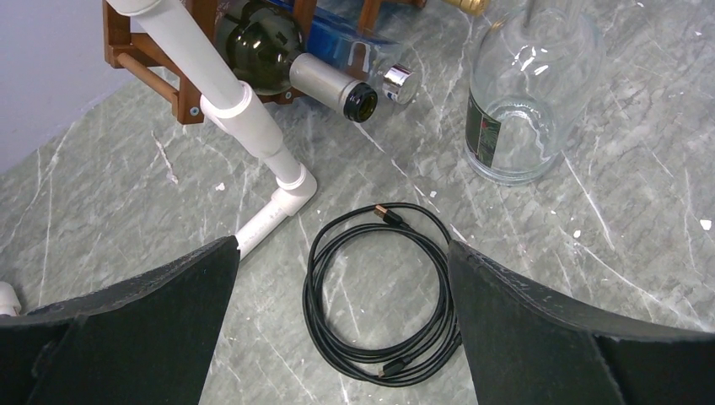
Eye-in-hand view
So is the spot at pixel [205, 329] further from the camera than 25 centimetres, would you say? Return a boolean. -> False
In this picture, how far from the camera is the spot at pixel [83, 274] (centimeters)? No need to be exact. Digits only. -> 45
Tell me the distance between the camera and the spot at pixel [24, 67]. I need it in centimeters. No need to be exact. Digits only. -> 48
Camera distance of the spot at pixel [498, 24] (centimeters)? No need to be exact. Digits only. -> 27
